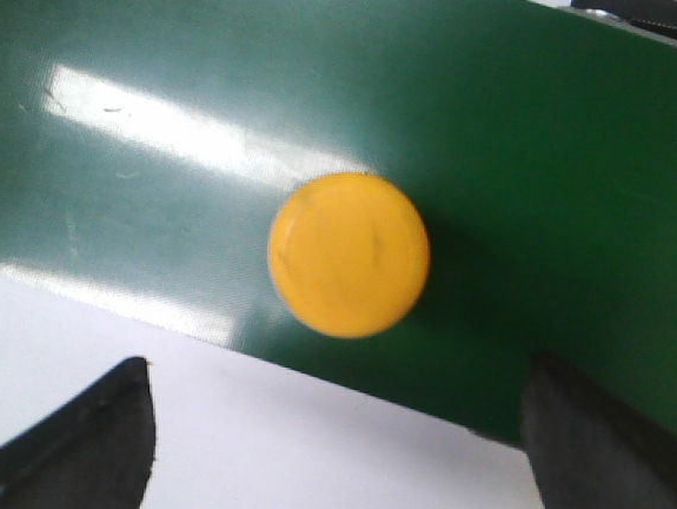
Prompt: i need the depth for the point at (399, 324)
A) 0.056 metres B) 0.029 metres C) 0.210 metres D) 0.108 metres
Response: C) 0.210 metres

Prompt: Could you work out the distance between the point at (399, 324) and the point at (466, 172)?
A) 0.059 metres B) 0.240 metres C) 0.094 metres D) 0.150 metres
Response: A) 0.059 metres

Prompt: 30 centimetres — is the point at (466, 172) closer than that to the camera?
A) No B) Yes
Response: B) Yes

